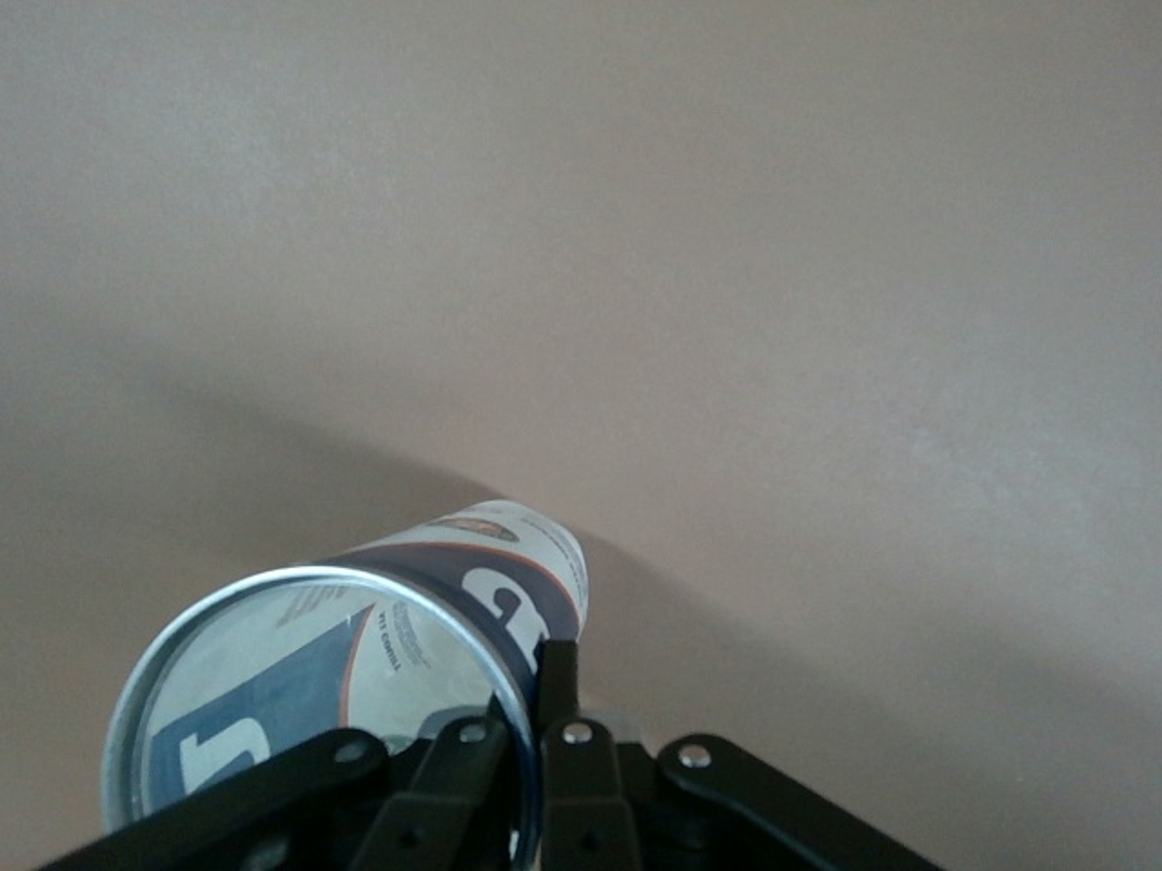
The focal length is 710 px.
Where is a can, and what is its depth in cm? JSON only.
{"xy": [393, 636], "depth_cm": 21.3}
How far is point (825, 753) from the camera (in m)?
0.362
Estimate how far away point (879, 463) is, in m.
0.352
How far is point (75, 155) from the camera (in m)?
0.359
